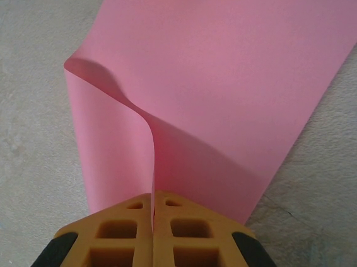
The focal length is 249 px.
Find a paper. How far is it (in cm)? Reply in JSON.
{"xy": [218, 85], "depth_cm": 8.8}
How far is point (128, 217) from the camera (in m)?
0.072
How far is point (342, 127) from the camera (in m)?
0.075
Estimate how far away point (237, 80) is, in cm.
8.6
